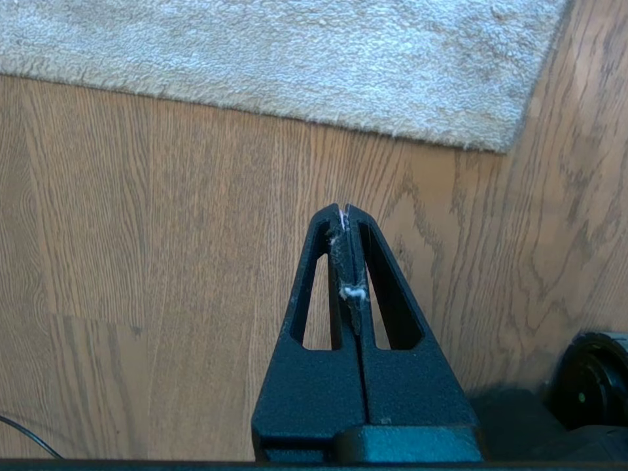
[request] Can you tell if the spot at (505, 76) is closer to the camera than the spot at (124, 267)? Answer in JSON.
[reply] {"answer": true}
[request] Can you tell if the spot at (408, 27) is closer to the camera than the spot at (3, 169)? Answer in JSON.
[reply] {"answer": true}
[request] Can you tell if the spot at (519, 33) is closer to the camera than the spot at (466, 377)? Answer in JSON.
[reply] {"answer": true}
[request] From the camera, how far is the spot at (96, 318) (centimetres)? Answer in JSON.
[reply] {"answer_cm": 52.8}
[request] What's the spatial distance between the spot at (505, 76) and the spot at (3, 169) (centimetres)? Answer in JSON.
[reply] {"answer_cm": 52.1}
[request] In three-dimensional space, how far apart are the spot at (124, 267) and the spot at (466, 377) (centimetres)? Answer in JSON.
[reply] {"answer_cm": 44.6}
